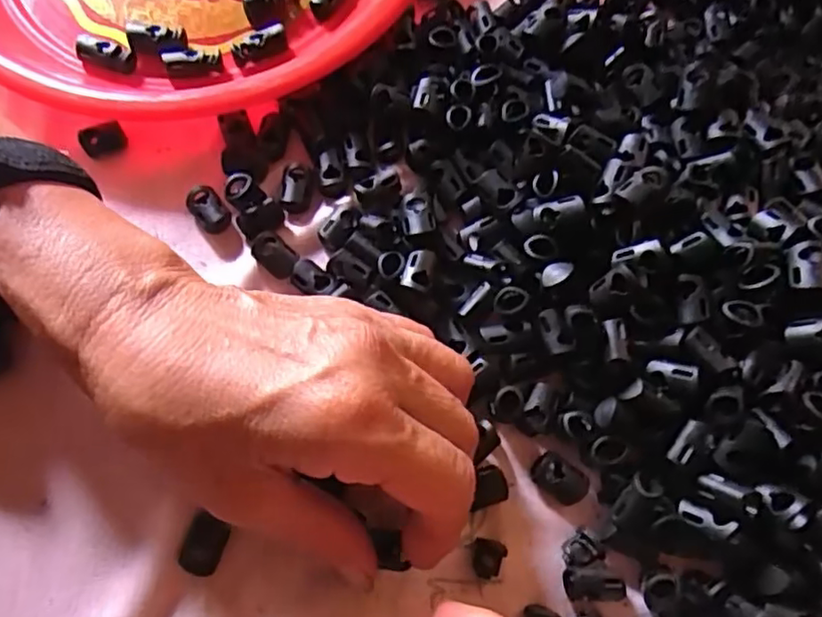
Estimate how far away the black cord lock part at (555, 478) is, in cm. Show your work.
Opposite edges: (533, 462), (585, 498)
Real size: about 2.4 cm
Size in the image = sqrt((585 - 533)^2 + (498 - 462)^2) = 63 px
Focal length: about 620 px
Depth = focal length * real size / size in the image = 620 * 2.4 / 63 = 23.6 cm
